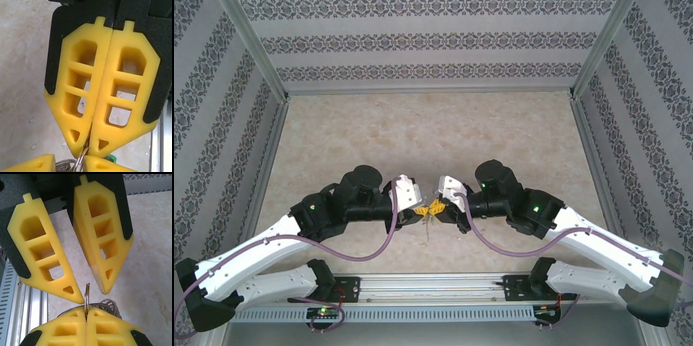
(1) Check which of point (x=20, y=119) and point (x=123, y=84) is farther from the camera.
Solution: point (x=20, y=119)
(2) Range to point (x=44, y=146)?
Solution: 0.355 meters
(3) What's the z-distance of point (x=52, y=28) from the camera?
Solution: 0.089 meters
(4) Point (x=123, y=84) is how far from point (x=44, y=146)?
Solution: 0.301 meters
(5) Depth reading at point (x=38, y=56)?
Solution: 0.474 meters
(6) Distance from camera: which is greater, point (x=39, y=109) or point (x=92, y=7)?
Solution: point (x=39, y=109)
